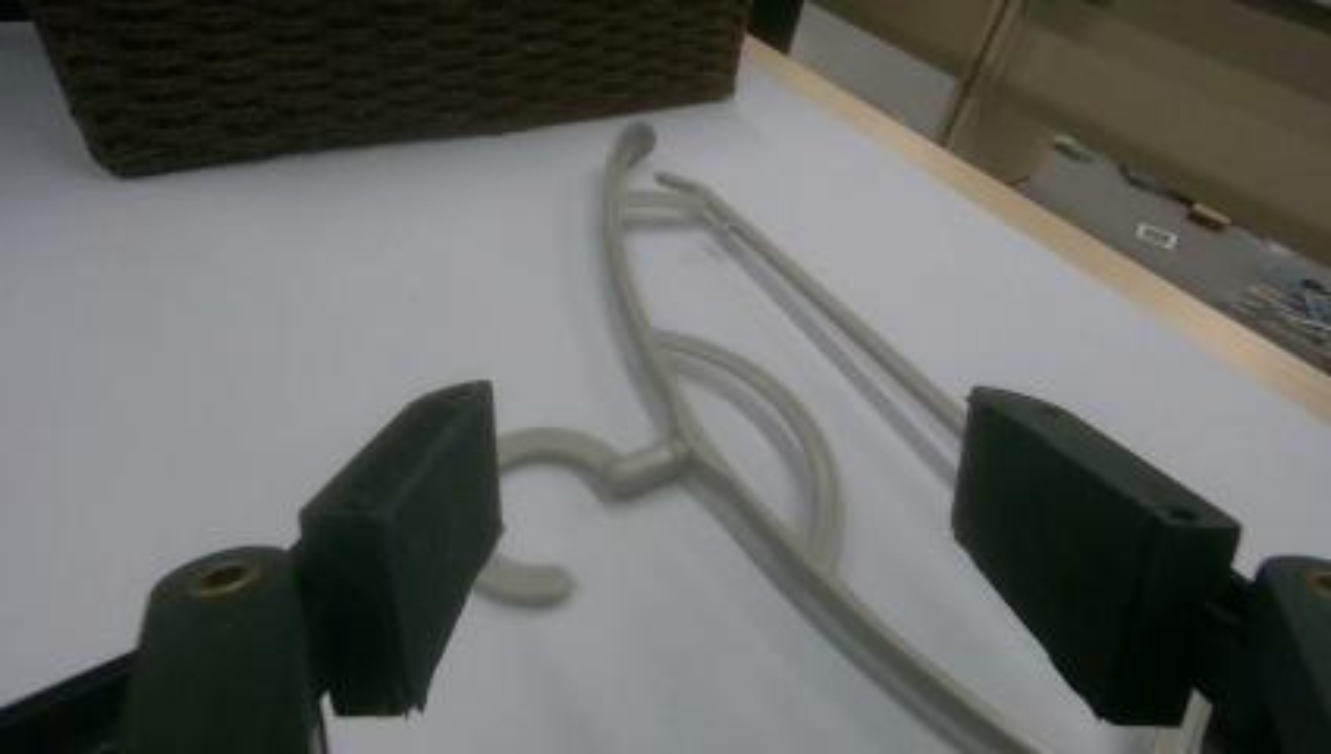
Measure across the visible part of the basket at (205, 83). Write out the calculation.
Real size ~ 37.1 cm
Edges: (64, 87), (732, 87)
Size in pixels = 732 - 64 = 668 px
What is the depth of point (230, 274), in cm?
28.3
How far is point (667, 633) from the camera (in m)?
0.20
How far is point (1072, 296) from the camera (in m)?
0.37
